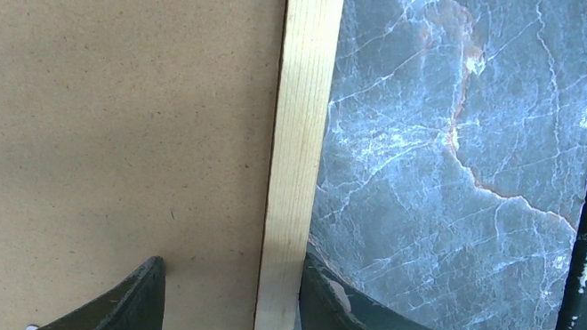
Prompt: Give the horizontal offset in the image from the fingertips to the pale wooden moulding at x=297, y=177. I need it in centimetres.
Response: 2.2 right

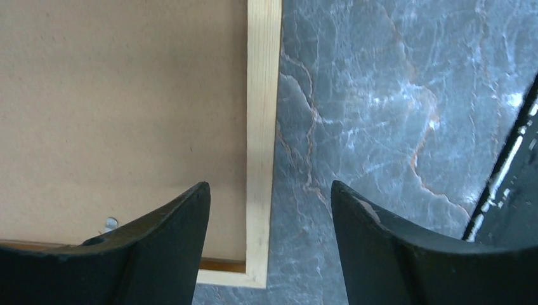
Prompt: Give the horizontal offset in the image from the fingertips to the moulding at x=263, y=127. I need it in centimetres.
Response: 0.3 left

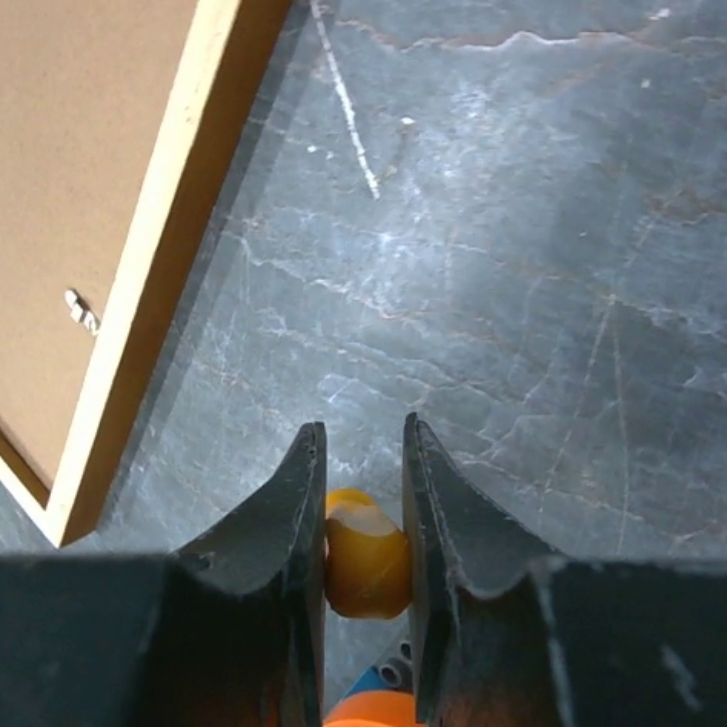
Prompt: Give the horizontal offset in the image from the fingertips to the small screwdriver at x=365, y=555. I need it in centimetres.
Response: 0.1 left

